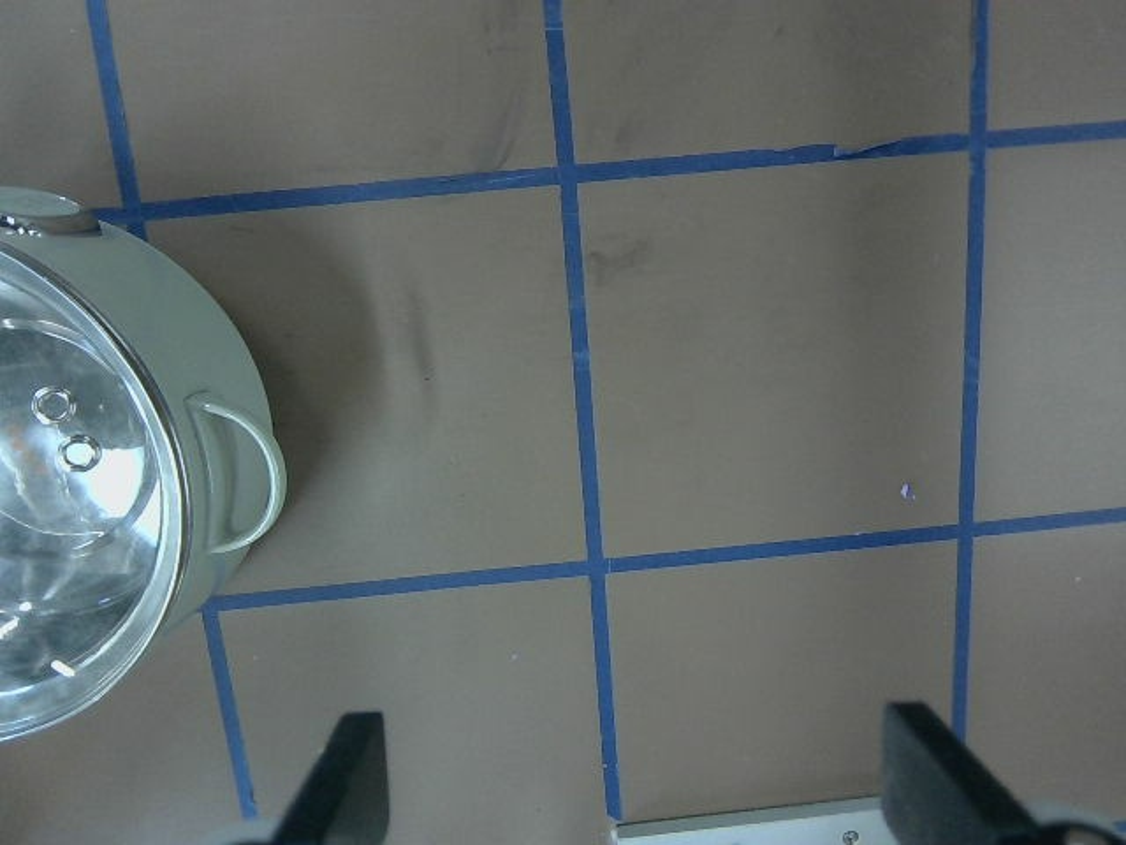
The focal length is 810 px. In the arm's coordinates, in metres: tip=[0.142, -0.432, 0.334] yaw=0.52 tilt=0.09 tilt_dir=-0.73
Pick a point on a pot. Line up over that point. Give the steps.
Pot: pixel (115, 423)
Going straight down, the gripper lands at: (572, 421)
Error right in the image ≈ -0.242 m
Error up in the image ≈ 0.013 m
Image right, in the arm's axes = (cos(yaw), sin(yaw)) = (cos(0.52), sin(0.52)) = (0.868, 0.497)
Image up, in the arm's axes = (-sin(yaw), cos(yaw)) = (-0.497, 0.868)
Move = error right × image right + error up × image up = -0.242 × (0.868, 0.497) + 0.013 × (-0.497, 0.868) = (-0.217, -0.109) m
Target = tip + move = (0.142, -0.432) + (-0.217, -0.109) = (-0.075, -0.541) m
Length of the move = √((-0.217)² + (-0.109)²) = 0.243 m
Already lined up (within 0.02 m)? 0.243 ≥ 0.02, so no
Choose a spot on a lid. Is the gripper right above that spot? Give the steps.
Lid: pixel (92, 520)
Going straight down, the gripper lands at: (572, 421)
Error right in the image ≈ -0.250 m
Error up in the image ≈ -0.034 m
Image right, in the arm's axes = (cos(yaw), sin(yaw)) = (cos(0.52), sin(0.52)) = (0.868, 0.497)
Image up, in the arm's axes = (-sin(yaw), cos(yaw)) = (-0.497, 0.868)
Move = error right × image right + error up × image up = -0.250 × (0.868, 0.497) + (-0.034) × (-0.497, 0.868) = (-0.200, -0.154) m
Target = tip + move = (0.142, -0.432) + (-0.200, -0.154) = (-0.058, -0.586) m
Length of the move = √((-0.200)² + (-0.154)²) = 0.252 m
Lined up (within 0.02 m)? 0.252 ≥ 0.02, so no
